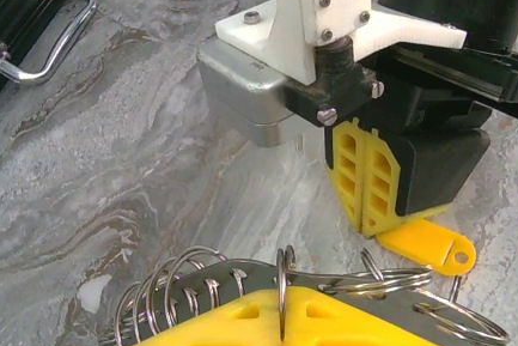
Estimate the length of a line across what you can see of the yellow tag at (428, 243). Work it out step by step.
Actual size ≈ 2.0 cm
Edge pixels: (419, 263), (437, 225)
Size in the image = sqrt((437 - 419)^2 + (263 - 225)^2) = 42 px
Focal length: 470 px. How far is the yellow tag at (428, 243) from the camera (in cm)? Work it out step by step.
Distance from the camera = focal length * actual size / size in the image = 470 * 2.0 / 42 = 22.4 cm
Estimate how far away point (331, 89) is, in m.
0.135
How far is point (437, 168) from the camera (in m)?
0.190
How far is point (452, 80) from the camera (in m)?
0.163
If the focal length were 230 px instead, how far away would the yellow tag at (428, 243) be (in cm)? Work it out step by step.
Distance from the camera = focal length * actual size / size in the image = 230 * 2.0 / 42 = 11.0 cm
